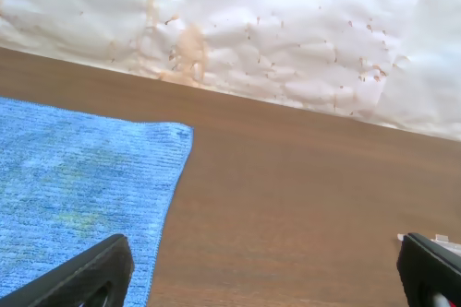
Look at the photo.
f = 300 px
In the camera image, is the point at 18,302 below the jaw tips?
Yes.
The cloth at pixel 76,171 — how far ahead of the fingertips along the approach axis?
~8 inches.
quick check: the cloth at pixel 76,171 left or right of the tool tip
Left.
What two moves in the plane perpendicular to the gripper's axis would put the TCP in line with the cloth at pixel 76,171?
Left by 9 inches; down by 4 inches.
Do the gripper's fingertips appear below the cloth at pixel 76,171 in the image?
Yes.
